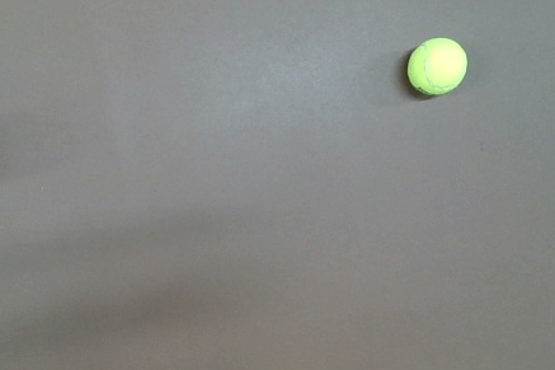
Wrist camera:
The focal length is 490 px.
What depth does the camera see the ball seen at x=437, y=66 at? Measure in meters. 0.566 meters
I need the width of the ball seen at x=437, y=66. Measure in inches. 2.6 inches
